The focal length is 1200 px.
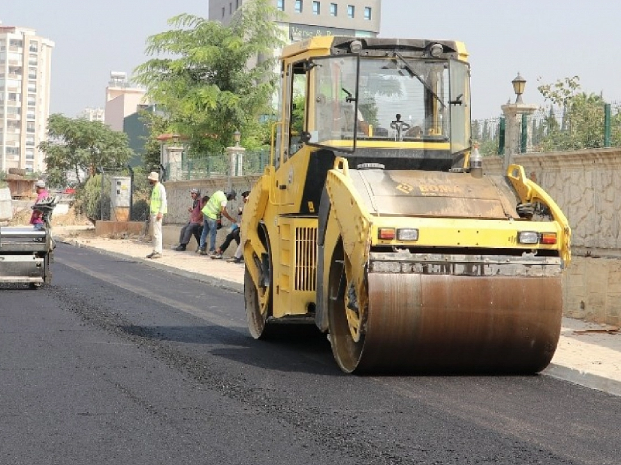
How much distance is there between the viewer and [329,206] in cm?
886

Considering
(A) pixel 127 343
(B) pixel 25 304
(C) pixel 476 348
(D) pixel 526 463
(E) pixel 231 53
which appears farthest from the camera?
(E) pixel 231 53

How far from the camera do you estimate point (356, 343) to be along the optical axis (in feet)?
27.7

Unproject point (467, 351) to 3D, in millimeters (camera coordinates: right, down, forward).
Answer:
(1072, 811, 8280)

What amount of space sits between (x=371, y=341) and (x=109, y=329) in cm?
374

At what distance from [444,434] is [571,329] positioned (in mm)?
6083

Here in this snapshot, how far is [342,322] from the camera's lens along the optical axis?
8816 mm

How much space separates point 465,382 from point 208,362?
1.97 meters

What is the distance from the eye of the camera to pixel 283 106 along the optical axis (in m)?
10.3

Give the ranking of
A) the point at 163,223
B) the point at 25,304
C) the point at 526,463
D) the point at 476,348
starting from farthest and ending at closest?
1. the point at 163,223
2. the point at 25,304
3. the point at 476,348
4. the point at 526,463

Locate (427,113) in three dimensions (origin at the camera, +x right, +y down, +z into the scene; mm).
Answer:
(940, -958, 9772)

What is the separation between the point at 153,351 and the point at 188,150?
37835 millimetres

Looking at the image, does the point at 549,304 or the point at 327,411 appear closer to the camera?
the point at 327,411

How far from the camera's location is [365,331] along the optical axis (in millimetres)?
8127

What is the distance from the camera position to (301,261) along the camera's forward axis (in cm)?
963

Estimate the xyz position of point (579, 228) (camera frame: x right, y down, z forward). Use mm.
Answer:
(3183, -50, 14419)

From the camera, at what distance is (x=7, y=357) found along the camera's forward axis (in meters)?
8.91

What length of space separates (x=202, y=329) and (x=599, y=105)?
5843 millimetres

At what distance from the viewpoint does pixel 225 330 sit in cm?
1169

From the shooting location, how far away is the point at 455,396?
302 inches

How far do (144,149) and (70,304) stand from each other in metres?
50.2

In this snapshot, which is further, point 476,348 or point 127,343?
point 127,343

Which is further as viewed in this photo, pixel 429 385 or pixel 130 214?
pixel 130 214
